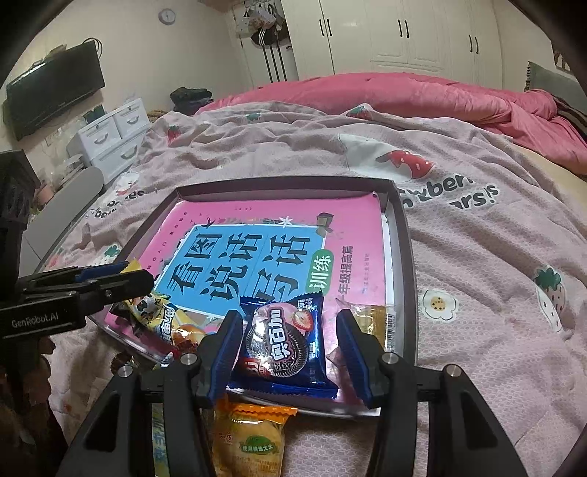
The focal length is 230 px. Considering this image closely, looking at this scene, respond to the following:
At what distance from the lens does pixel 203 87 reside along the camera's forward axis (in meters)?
1.89

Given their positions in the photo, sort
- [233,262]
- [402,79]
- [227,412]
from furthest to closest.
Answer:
[402,79] → [233,262] → [227,412]

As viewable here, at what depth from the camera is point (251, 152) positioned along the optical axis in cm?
38.2

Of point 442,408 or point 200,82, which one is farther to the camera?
point 200,82

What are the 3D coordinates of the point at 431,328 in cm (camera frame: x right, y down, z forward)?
(10.4, 5.3, 13.7)

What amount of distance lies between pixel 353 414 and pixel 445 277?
0.452 ft

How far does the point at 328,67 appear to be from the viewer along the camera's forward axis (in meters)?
1.73

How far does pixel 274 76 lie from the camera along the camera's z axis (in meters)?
2.40

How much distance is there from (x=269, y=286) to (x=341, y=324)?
0.10m

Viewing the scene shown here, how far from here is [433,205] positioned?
0.661 feet

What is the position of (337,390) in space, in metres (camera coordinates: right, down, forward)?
(0.026, 0.074, 0.107)

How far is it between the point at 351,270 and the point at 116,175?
1.50m

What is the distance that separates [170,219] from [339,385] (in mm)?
296

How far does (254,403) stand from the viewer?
0.11 metres

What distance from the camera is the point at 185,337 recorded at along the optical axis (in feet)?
0.46

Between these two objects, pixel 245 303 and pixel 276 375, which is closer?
pixel 276 375

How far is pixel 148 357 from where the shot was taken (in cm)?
12.5

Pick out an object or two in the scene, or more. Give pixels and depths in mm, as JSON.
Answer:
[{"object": "blue cookie packet", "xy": [283, 341], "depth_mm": 130}, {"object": "gold packet", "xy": [374, 319], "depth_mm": 128}, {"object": "dark-rimmed tray", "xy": [286, 182], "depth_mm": 263}, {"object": "orange-topped packet", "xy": [253, 440], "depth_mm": 80}, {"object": "yellow snack packet", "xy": [154, 312], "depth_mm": 148}, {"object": "red quilt", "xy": [404, 95], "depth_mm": 443}]
